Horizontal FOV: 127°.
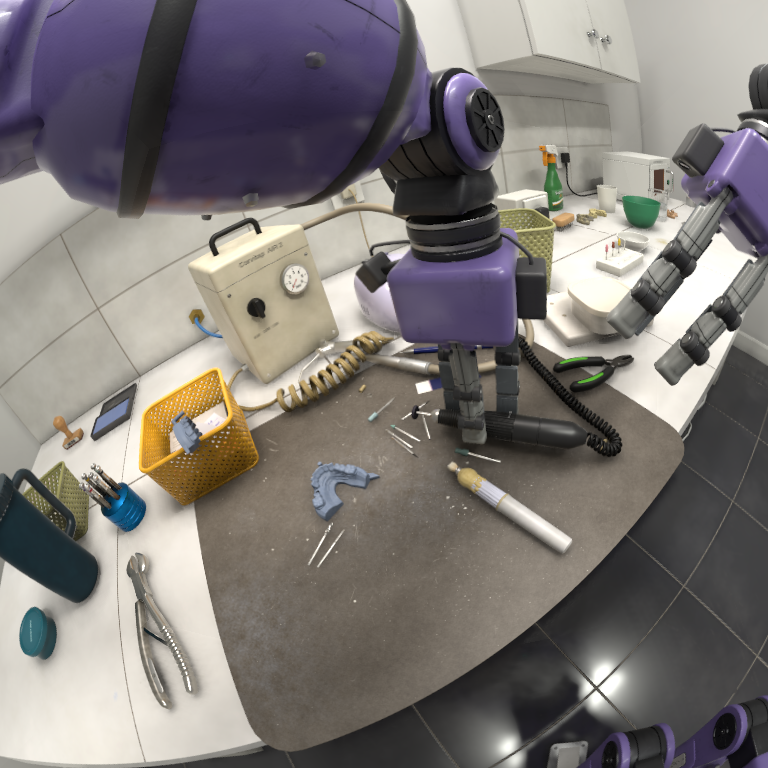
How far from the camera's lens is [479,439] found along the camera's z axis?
0.312 metres

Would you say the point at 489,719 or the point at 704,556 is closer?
the point at 489,719

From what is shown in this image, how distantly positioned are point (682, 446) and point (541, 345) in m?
0.237

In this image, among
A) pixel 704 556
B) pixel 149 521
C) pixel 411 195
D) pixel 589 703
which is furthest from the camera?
pixel 704 556

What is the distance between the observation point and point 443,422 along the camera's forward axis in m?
0.344

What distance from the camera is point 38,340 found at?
519mm

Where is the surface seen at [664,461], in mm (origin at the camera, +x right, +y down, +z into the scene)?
(281, 78, 262)

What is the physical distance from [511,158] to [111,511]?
130.4 cm

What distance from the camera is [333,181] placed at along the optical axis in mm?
114

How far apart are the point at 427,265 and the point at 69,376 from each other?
2.899 feet

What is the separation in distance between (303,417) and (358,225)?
572mm

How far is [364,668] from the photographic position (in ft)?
0.665

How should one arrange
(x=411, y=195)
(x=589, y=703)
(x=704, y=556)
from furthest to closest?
(x=704, y=556), (x=589, y=703), (x=411, y=195)

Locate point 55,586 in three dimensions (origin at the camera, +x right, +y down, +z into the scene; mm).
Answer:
(-394, 243, 229)

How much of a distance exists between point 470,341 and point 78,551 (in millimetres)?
504

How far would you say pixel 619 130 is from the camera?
1.068m

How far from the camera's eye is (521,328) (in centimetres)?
48.8

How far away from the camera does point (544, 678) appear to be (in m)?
0.605

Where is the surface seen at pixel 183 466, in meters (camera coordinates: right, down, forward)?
(-0.247, 0.102, 0.372)

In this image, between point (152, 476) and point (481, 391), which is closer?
point (481, 391)

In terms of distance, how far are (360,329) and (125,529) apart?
486 millimetres

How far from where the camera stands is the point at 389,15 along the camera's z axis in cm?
6.6

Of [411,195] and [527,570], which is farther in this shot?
[527,570]
